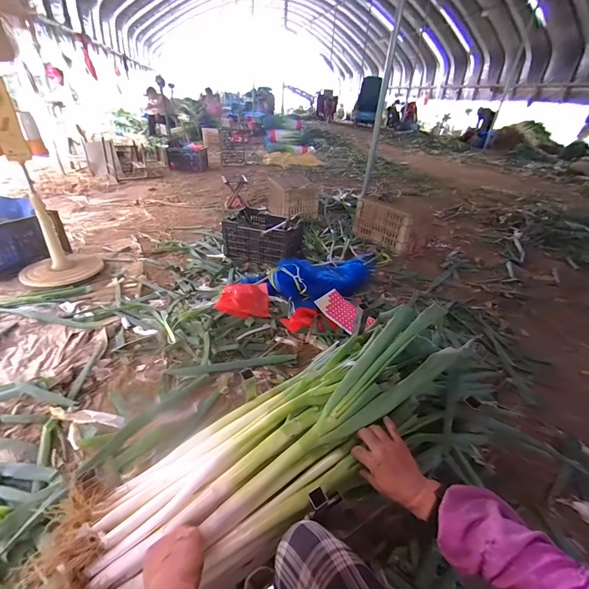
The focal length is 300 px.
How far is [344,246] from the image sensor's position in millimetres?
2271

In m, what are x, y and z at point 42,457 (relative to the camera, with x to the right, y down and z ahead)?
(-0.747, 0.482, 0.894)

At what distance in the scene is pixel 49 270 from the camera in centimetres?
163.7

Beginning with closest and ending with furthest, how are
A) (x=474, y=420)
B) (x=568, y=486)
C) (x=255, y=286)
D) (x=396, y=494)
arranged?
(x=396, y=494)
(x=474, y=420)
(x=568, y=486)
(x=255, y=286)

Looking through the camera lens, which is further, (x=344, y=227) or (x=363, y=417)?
(x=344, y=227)

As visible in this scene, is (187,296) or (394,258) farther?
(394,258)

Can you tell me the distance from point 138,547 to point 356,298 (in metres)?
1.380

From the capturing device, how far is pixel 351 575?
14.99 inches

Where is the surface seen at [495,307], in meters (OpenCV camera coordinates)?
(1.168, 0.075, 1.750)

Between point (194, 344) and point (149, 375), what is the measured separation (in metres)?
0.204

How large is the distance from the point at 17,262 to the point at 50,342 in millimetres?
752

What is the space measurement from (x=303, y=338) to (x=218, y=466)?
903 mm

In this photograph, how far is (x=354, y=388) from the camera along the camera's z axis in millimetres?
593

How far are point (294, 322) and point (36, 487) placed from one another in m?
1.013

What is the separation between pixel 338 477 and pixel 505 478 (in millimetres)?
755

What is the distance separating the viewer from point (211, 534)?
1.621 feet

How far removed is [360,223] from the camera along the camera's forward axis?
7.770 feet

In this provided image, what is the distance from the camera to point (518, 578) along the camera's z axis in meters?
0.355

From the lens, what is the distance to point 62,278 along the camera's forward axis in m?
1.637

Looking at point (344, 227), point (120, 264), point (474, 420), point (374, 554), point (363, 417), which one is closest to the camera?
point (363, 417)

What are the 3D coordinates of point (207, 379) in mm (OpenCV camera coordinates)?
(-329, 324, 1146)

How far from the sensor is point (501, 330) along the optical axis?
1.562 m

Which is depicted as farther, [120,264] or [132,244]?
[132,244]
